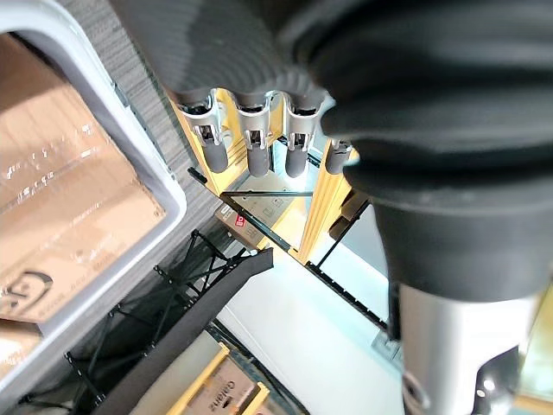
> Which is nearest the camera out of pixel 307,135 and the cardboard box seen at 60,173? Answer in a sentence.
Of pixel 307,135 and the cardboard box seen at 60,173, nearest the camera position is pixel 307,135.
> Which is nearest the camera out of pixel 71,94 and pixel 199,58? Answer in a sentence.
Of pixel 71,94 and pixel 199,58, nearest the camera position is pixel 199,58.
> Which is nearest the camera out of pixel 225,57 and pixel 450,69? Answer in a sentence.
Of pixel 225,57 and pixel 450,69, nearest the camera position is pixel 450,69.
> Which is nearest the camera out of pixel 232,55 and pixel 435,107? Answer in a sentence.
Of pixel 232,55 and pixel 435,107, nearest the camera position is pixel 435,107.
